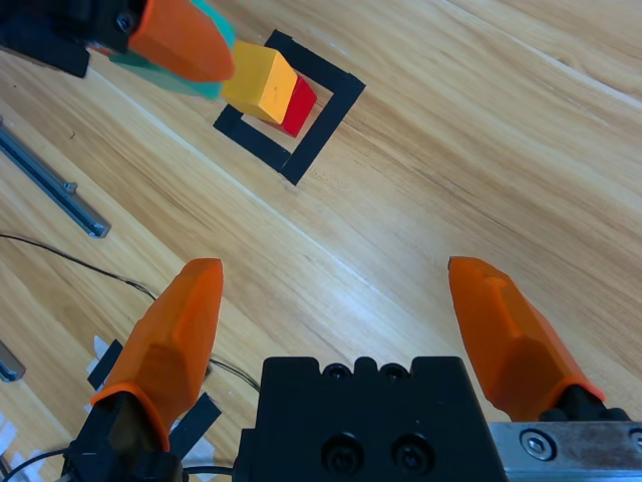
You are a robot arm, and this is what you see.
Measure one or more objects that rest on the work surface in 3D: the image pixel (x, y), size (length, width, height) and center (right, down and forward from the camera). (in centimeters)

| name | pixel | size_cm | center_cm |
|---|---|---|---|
| red block | [303, 97] | [4.2, 1.1, 4.1] | [-1.9, -10.5, 32.2] |

